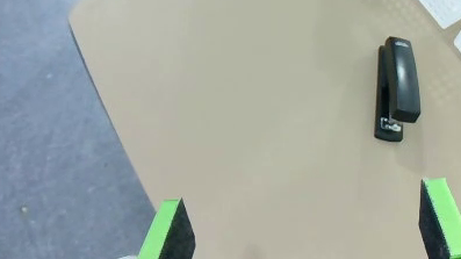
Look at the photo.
### how long is the black desk stapler located at column 398, row 91
[A] 2.6cm
[B] 11.7cm
[C] 5.6cm
[B] 11.7cm

